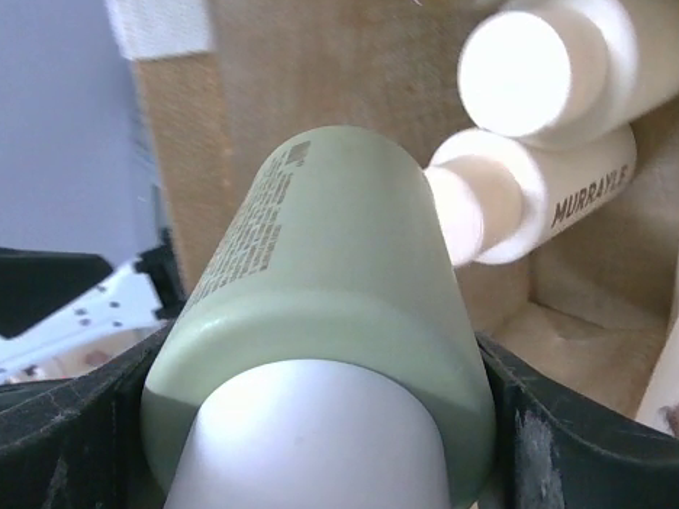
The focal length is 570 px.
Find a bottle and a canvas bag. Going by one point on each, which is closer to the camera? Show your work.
Bottle: pixel (319, 358), depth ≈ 9.7 cm
Canvas bag: pixel (261, 32), depth ≈ 23.8 cm
Comparison: 9.7 < 23.8
Closer: bottle
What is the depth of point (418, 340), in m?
0.097
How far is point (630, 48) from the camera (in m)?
0.219
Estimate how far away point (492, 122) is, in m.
0.227
